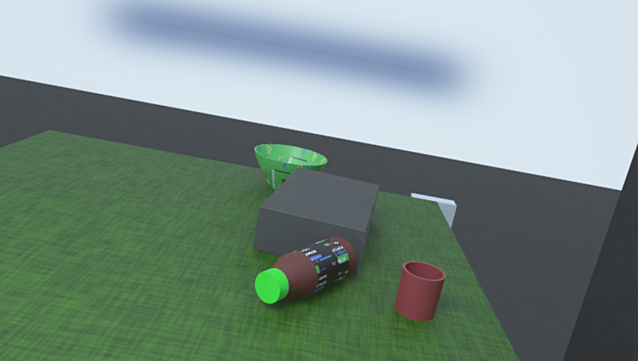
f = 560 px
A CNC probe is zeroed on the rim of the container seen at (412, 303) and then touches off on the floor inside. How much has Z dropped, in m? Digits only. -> 0.04
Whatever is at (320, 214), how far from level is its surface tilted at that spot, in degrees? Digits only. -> 0
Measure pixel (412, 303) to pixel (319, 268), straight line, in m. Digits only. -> 0.10
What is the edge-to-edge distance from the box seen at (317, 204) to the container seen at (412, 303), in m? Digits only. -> 0.06
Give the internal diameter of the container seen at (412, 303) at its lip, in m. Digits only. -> 0.04
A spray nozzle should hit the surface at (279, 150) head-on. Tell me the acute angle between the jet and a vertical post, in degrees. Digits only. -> 66
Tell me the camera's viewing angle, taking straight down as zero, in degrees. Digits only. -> 74
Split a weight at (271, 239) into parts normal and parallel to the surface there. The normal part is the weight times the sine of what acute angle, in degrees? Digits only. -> 0
